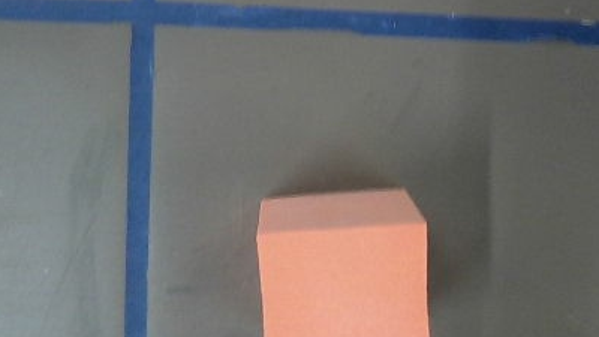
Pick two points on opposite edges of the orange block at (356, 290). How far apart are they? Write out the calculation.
Physical size ≈ 5.7 cm
Edges: (262, 296), (426, 287)
Size in the image = √((426 − 262)² + (296 − 287)²) = 164 px
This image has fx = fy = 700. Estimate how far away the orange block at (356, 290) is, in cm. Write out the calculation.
Depth = focal length × physical size ÷ size in the image = 700 × 5.7 ÷ 164 = 24.3 cm
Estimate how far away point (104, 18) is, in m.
0.28
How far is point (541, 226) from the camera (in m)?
0.30
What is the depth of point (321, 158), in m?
0.29
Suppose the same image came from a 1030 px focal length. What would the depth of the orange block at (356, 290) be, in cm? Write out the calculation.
Depth = focal length × physical size ÷ size in the image = 1030 × 5.7 ÷ 164 = 35.8 cm
